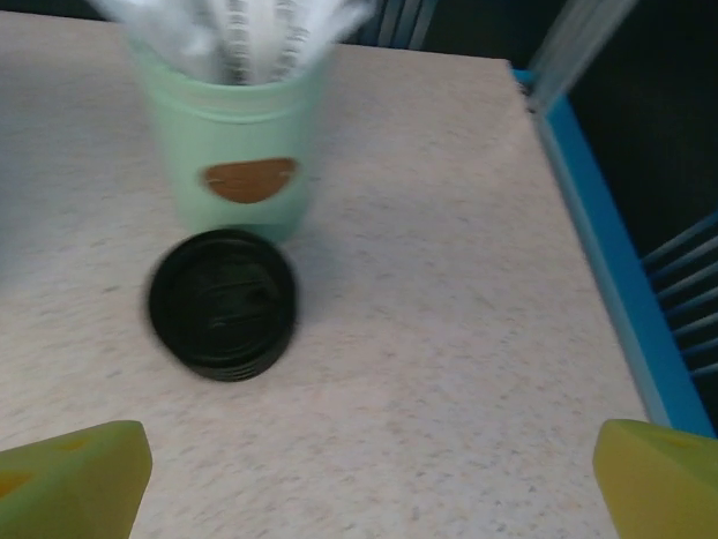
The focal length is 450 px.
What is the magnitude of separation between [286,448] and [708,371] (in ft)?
1.148

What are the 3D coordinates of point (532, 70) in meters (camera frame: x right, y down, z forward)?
(0.209, -0.238, 0.540)

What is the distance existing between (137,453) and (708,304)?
43.8cm

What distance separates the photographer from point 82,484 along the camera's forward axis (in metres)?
0.073

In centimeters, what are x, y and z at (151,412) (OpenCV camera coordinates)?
(-13.0, 9.0, 28.3)

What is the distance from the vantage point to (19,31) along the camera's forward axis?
40.7 centimetres

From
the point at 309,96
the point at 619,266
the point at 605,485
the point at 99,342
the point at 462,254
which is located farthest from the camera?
the point at 619,266

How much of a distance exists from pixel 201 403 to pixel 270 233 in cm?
12.7

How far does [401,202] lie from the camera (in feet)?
1.314

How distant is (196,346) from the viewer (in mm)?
260

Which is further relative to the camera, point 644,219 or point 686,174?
point 644,219

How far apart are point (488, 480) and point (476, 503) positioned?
0.018 metres

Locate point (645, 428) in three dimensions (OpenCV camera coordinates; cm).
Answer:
(5.3, 2.9, 8.2)

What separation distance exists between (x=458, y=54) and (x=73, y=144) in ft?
1.331

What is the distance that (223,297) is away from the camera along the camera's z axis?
286 mm

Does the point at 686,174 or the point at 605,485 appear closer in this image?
the point at 605,485

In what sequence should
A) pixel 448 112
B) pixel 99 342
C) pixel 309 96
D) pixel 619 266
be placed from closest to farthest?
1. pixel 309 96
2. pixel 99 342
3. pixel 619 266
4. pixel 448 112

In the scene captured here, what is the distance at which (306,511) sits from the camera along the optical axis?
10.75 inches

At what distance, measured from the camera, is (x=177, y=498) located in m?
0.264

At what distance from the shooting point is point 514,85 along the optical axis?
0.513 metres

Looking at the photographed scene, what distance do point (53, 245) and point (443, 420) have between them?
30.3 cm

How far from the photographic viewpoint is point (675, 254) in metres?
0.398
